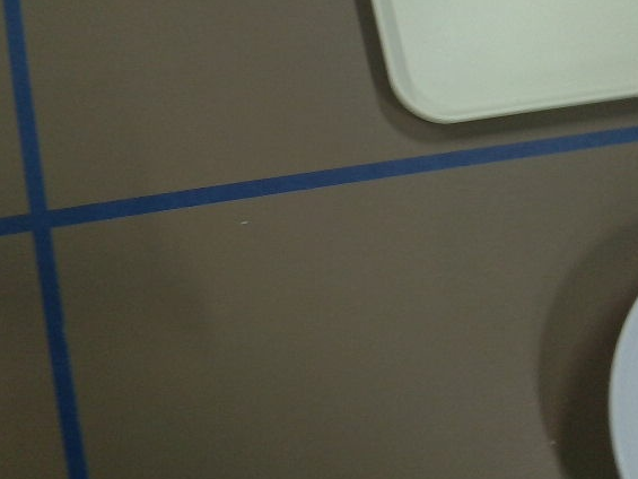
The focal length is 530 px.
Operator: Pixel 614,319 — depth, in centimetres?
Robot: Roughly 31.6 centimetres from the viewpoint.
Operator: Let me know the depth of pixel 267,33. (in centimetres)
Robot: Its depth is about 32.3 centimetres.
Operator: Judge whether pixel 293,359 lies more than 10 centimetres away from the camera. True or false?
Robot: true
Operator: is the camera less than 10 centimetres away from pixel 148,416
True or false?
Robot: false
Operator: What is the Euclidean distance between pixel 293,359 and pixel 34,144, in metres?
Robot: Roughly 0.191 metres.
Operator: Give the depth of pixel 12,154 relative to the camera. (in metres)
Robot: Estimated at 0.293 metres.
